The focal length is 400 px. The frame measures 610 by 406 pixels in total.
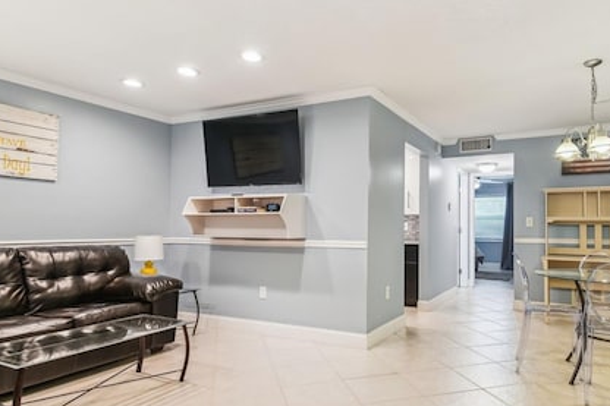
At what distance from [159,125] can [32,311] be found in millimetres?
2418

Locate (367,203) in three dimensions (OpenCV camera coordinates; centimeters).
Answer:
(60, 0, 366)

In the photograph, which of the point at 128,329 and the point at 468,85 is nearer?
the point at 128,329

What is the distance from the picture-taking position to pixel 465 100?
3882 millimetres

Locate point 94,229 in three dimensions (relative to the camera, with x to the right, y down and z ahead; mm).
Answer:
(-2089, 280, 4440)

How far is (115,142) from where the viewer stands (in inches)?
182

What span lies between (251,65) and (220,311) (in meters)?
2.64

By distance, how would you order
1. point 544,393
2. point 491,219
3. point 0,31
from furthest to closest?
point 491,219, point 0,31, point 544,393

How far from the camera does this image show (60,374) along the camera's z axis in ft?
9.69

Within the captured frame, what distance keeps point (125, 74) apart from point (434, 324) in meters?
3.97

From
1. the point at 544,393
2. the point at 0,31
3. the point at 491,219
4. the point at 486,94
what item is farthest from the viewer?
the point at 491,219

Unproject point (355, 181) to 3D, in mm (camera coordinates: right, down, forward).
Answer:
(500, -202, 3739)

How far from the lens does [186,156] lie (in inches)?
196

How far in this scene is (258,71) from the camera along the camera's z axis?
3448 mm

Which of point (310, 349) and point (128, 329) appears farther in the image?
point (310, 349)

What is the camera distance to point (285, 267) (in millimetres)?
4118

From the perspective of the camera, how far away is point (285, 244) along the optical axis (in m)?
4.09

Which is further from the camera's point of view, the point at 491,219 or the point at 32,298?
the point at 491,219

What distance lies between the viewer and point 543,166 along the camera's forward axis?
16.1ft

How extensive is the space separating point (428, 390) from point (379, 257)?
147 cm

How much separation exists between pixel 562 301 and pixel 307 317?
3.30 meters

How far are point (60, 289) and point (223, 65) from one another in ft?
7.38

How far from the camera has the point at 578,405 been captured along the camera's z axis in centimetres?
223
